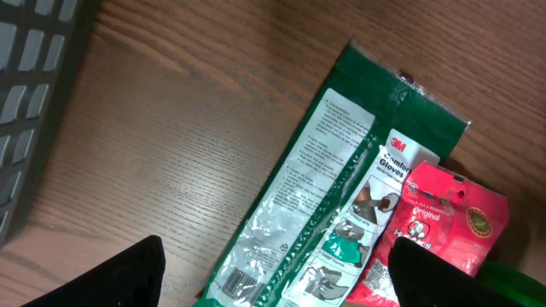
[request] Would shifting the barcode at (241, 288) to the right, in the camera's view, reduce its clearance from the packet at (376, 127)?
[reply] yes
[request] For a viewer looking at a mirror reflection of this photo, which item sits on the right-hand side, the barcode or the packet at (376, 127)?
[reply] the barcode
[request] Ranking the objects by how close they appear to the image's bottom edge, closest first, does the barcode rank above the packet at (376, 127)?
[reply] yes
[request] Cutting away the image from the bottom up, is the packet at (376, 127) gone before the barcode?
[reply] no
